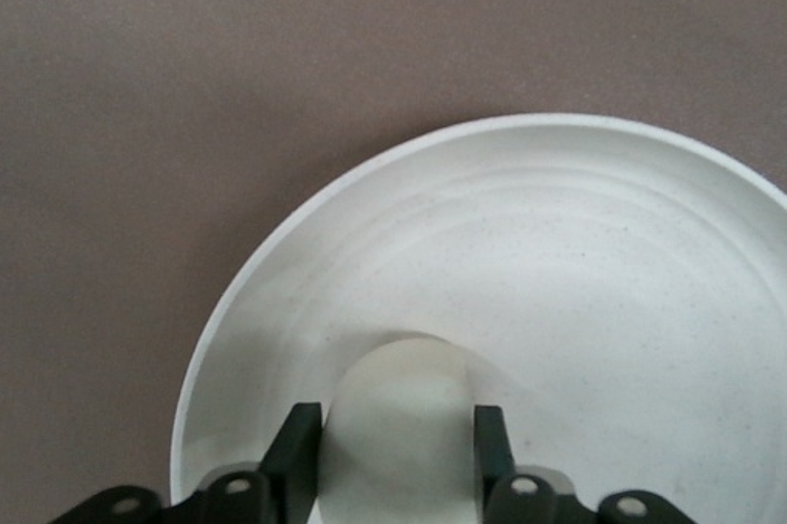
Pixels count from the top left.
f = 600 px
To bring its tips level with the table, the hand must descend 17 mm.
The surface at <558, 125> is 22 mm above the table.
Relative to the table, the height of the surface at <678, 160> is 20 mm.
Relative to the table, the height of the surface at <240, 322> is 20 mm.
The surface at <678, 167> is 18 mm above the table.
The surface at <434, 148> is 19 mm above the table.
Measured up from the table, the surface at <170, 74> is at 0 mm.
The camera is 171 mm above the table.
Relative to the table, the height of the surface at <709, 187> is 18 mm.
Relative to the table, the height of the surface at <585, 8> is 0 mm.
